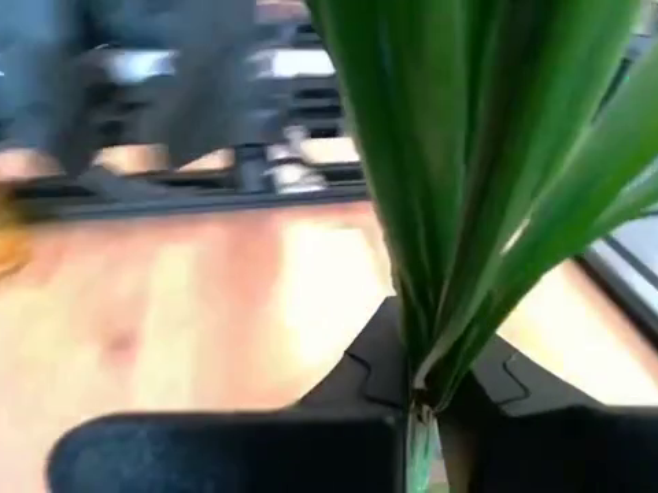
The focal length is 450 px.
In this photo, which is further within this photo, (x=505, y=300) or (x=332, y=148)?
(x=332, y=148)

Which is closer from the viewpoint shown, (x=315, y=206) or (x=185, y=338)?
(x=185, y=338)

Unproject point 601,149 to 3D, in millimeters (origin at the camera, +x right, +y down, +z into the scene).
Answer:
(46, -16, 71)

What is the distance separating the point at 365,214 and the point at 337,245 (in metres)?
0.08

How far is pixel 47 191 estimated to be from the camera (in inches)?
22.22

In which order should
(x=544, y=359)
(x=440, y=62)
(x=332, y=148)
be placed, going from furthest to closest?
(x=332, y=148) > (x=544, y=359) > (x=440, y=62)

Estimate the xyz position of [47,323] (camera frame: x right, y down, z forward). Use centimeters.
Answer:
(-25.3, 7.0, 42.3)

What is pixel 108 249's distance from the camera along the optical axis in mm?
510

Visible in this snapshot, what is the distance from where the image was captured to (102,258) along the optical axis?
19.56 inches

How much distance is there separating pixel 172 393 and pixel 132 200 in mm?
271

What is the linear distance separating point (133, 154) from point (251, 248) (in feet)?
0.95

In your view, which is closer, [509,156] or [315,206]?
[509,156]

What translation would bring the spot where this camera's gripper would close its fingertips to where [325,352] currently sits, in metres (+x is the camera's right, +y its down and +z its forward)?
(-0.022, 0.077, 0.294)

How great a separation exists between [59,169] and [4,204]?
0.06 meters

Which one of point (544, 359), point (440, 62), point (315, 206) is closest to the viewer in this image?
point (440, 62)

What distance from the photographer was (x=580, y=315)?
44.1 cm

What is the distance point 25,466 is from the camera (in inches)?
12.70

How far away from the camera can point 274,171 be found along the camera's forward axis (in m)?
0.57

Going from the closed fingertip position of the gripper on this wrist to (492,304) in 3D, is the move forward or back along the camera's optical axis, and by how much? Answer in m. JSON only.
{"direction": "back", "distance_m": 0.032}

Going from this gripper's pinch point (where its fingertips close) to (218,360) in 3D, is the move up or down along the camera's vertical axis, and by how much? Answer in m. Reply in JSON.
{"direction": "down", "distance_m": 0.081}

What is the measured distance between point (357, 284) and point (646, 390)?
11.19 inches

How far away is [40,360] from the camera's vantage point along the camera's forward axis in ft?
1.28

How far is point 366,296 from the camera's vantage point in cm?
45.8

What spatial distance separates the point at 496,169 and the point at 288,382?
13.34 inches

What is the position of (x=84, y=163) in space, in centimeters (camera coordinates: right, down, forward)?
(-26.3, -9.0, 50.2)

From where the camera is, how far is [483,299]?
76 millimetres

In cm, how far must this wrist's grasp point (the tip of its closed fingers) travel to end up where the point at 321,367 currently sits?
29.5
